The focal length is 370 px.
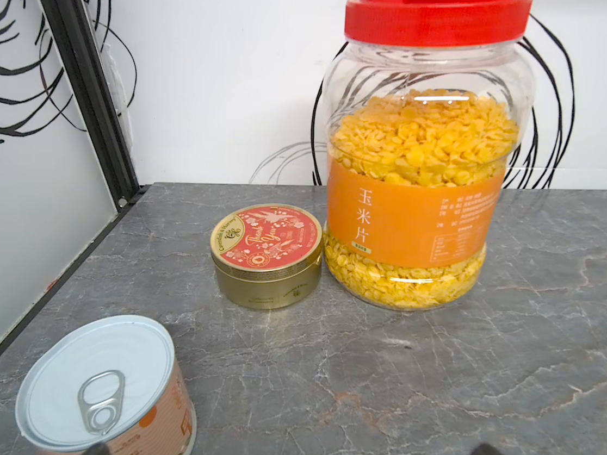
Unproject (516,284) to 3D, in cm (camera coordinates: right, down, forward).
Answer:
(18.1, 4.6, 31.5)

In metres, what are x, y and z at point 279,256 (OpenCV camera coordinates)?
(-0.020, 0.023, 0.291)

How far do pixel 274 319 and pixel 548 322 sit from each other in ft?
0.690

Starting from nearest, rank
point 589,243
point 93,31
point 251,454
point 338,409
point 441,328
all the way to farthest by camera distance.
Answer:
point 251,454, point 338,409, point 441,328, point 589,243, point 93,31

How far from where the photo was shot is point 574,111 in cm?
44.9

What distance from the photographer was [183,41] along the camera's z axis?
458 millimetres

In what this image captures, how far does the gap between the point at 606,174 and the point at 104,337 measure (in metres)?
0.576

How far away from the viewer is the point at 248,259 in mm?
289

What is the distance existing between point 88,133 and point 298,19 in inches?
11.61

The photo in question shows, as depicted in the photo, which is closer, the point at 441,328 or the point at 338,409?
the point at 338,409

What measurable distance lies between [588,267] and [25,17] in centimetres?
59.3

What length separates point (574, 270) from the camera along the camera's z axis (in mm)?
327

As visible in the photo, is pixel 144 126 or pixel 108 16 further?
pixel 144 126

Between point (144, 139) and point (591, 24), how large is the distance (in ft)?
1.804

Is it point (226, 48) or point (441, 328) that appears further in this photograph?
point (226, 48)

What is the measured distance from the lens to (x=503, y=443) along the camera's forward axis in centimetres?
20.9

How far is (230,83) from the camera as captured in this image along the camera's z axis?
47.5cm

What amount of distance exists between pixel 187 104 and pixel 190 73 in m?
0.036

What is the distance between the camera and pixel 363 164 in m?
0.245

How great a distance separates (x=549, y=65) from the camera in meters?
0.431

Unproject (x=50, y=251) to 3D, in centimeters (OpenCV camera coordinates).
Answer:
(-28.4, 2.7, 40.0)

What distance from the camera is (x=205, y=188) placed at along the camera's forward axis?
18.82 inches

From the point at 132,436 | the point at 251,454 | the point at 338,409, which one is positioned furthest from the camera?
the point at 338,409
